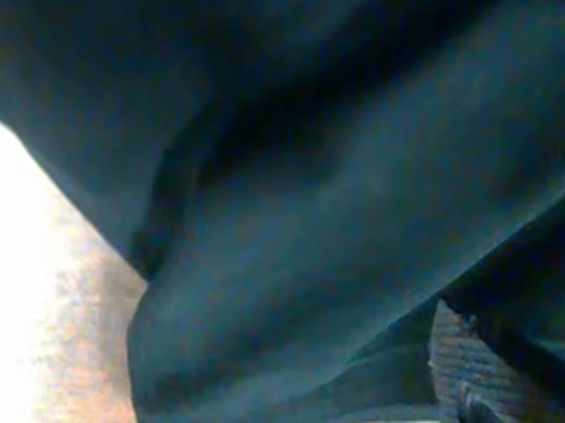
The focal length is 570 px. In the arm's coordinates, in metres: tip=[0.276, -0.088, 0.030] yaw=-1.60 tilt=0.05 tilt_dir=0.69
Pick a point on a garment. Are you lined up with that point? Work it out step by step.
Garment: pixel (356, 44)
Spot straight below the gripper: (210, 225)
Gap right in the picture ≈ 0.029 m
Gap up in the picture ≈ 0.040 m
Picture right, in the arm's axes = (cos(yaw), sin(yaw)) = (cos(-1.60), sin(-1.60)) = (-0.029, -1.000)
Picture up, in the arm's axes = (-sin(yaw), cos(yaw)) = (1.000, -0.029)
Move = gap right × picture right + gap up × picture up = 0.029 × (-0.029, -1.000) + 0.040 × (1.000, -0.029) = (0.039, -0.030) m
Target = tip + move = (0.276, -0.088) + (0.039, -0.030) = (0.315, -0.118) m
Distance to move = √(0.039² + (-0.030)²) = 0.049 m
Lined up (within 0.02 m)? 0.049 ≥ 0.02, so no
